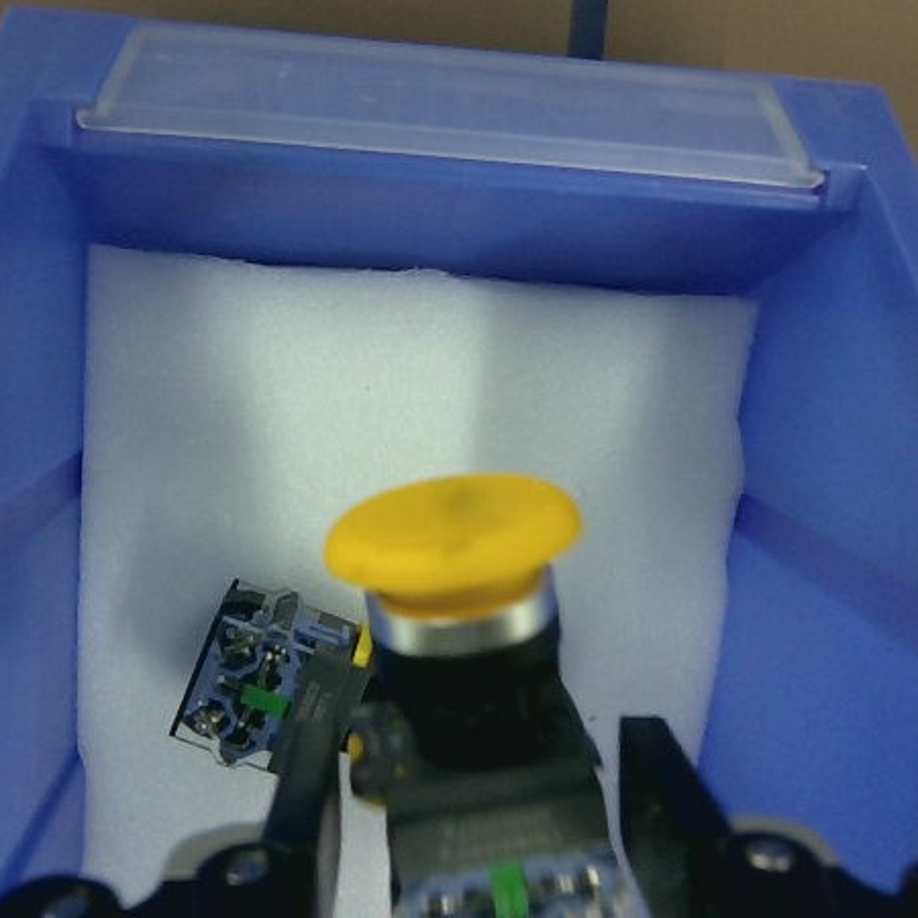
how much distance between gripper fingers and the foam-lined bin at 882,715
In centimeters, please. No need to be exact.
9
